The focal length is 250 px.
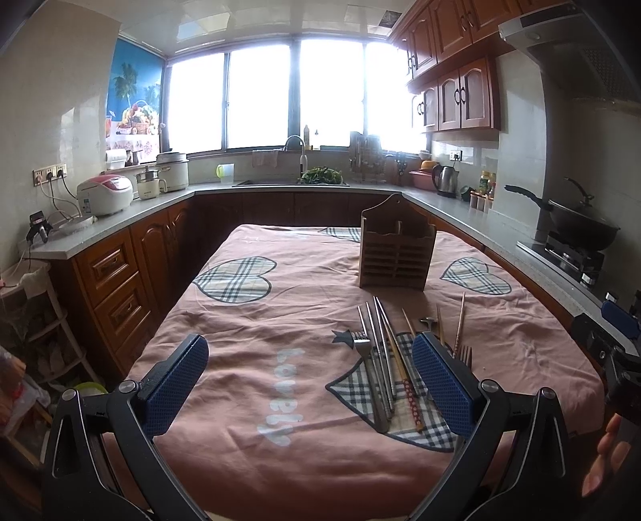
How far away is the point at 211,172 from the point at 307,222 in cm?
111.0

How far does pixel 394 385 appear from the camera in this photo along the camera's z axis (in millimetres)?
268

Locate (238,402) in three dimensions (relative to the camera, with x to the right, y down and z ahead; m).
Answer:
(-0.079, 0.159, 0.242)

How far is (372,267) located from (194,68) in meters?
2.705

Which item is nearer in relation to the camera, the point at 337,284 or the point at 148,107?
the point at 337,284

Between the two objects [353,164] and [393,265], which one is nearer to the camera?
[393,265]

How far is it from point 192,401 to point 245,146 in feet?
7.678

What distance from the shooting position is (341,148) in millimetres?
2037

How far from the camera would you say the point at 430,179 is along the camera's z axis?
1.683 m

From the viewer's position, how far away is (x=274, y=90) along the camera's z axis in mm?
1914

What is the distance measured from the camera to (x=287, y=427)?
213 mm

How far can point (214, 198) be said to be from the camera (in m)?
1.578

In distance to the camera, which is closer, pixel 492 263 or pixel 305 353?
pixel 305 353

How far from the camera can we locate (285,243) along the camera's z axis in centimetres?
72.2

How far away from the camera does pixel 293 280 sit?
51.1cm

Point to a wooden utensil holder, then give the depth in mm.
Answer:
(396, 254), 460 mm

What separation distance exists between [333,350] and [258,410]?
137mm

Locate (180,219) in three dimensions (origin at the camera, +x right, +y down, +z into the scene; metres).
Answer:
(-0.816, -0.276, 1.416)
